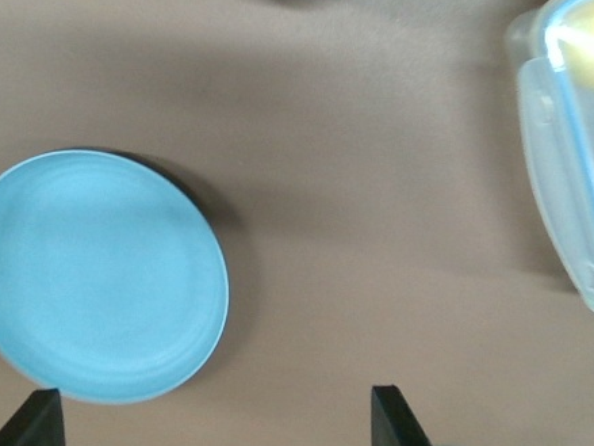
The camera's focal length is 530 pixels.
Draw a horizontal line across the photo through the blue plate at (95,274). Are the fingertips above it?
no

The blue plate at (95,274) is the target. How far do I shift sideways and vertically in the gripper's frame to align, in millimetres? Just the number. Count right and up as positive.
[-106, -21]

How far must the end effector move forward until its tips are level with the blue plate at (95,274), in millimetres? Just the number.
230

